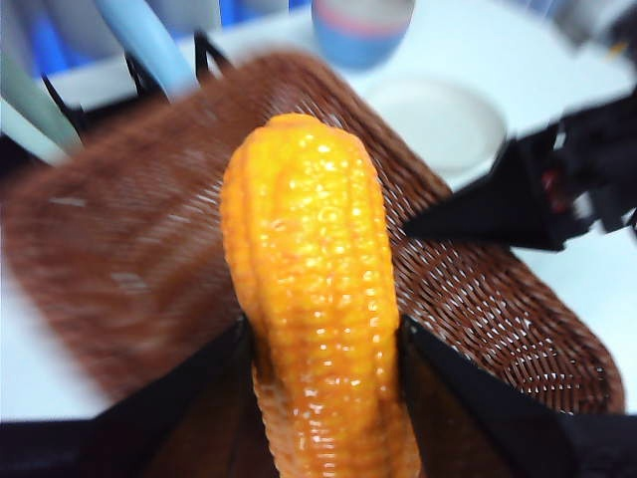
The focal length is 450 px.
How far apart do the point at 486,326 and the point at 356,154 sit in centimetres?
24.1

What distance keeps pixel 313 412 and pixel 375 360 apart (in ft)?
0.067

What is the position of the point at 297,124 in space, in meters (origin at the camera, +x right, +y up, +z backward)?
(-0.008, 0.032, -0.125)

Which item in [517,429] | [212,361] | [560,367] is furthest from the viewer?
[560,367]

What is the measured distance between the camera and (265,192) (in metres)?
0.114

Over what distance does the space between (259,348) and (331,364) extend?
0.022 meters

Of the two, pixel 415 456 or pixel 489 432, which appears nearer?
pixel 489 432

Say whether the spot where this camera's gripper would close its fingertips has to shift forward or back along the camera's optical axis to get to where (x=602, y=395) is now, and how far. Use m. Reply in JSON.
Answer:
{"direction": "forward", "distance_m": 0.131}

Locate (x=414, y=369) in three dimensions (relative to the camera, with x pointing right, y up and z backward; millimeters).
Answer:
(22, -32, -111)

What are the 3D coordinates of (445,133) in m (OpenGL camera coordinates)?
(0.155, 0.137, -0.587)

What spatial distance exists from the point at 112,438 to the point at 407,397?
78 millimetres

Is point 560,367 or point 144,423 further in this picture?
point 560,367

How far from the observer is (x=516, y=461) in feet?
0.223

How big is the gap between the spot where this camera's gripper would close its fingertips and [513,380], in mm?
238

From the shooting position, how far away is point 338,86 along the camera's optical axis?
32.0 centimetres

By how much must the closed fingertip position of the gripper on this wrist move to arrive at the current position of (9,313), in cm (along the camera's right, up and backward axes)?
(-28.3, -3.9, -27.3)

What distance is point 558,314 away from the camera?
284 millimetres

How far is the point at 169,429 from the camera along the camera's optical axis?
3.02 inches

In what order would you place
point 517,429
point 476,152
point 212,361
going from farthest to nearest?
point 476,152
point 212,361
point 517,429

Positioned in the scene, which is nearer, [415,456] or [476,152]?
[415,456]

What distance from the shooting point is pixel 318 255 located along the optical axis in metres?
0.112

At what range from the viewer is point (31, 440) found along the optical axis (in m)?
0.054

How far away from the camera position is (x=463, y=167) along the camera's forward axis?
544 mm

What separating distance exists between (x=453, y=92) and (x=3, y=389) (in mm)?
605

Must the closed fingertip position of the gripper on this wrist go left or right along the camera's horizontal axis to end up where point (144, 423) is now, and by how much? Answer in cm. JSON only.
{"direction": "left", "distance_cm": 2.9}

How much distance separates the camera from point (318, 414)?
11.5 centimetres

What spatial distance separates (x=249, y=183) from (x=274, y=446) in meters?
0.073
